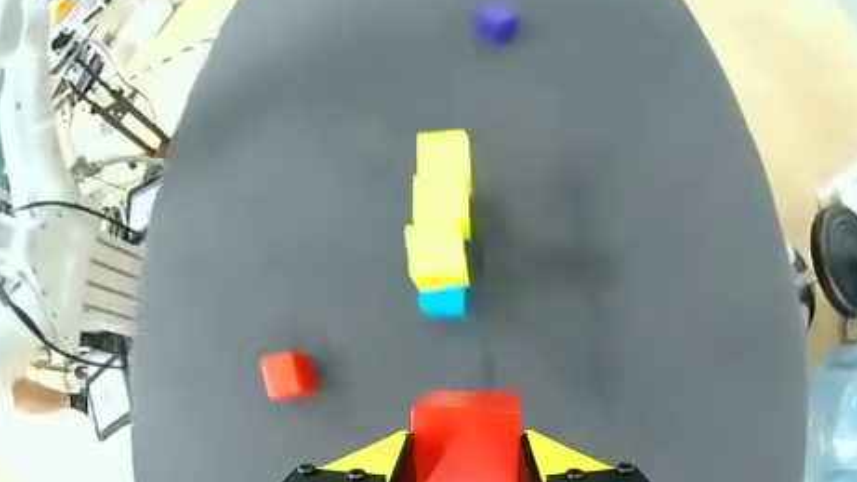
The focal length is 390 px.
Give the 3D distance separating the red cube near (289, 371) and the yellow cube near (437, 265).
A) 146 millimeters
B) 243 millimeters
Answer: A) 146 millimeters
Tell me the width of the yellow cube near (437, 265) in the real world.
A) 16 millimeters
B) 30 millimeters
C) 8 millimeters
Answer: B) 30 millimeters
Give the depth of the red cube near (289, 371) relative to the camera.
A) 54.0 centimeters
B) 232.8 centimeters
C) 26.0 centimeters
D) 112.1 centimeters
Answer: C) 26.0 centimeters
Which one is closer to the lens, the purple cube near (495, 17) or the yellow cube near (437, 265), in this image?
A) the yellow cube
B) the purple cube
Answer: A) the yellow cube
